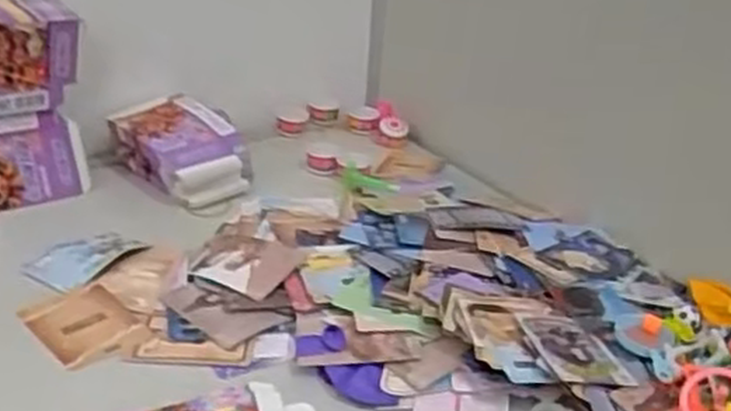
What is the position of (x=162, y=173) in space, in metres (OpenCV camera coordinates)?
(-0.181, -0.028, 0.795)

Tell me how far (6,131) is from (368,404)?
1.346 feet

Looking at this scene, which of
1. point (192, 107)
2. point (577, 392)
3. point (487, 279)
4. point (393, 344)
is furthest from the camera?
point (192, 107)

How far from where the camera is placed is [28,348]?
2.165 ft

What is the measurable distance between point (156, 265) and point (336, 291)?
0.145m

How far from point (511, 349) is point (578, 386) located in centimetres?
5.8

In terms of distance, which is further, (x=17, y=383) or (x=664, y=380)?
(x=17, y=383)

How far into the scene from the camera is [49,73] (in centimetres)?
76.7

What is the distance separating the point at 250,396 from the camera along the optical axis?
1.592 feet

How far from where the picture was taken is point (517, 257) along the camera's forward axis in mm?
708

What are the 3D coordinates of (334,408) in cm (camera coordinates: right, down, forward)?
(-2.0, 13.6, 56.6)

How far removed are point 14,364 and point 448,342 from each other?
12.46 inches

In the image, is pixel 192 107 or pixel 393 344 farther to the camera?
pixel 192 107

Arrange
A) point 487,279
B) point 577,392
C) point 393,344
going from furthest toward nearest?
point 487,279
point 393,344
point 577,392

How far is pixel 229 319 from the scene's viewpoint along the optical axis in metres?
0.642

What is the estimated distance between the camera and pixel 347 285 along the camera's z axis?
668 mm

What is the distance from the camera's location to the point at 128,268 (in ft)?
2.248

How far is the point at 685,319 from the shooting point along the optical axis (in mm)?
626

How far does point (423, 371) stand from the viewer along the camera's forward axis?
587 mm

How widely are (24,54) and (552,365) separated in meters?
0.500

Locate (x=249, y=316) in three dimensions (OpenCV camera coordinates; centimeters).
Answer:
(-8.5, 8.3, 64.3)

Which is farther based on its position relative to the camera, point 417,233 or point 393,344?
point 417,233

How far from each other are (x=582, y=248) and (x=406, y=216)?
16.1 cm
